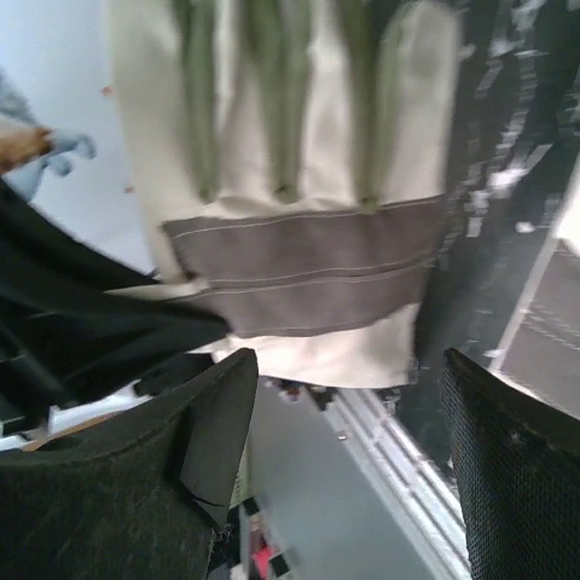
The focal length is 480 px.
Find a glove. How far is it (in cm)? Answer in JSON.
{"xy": [315, 121], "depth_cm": 19.2}
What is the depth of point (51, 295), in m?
0.188
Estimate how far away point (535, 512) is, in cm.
7.1
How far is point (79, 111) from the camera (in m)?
0.563
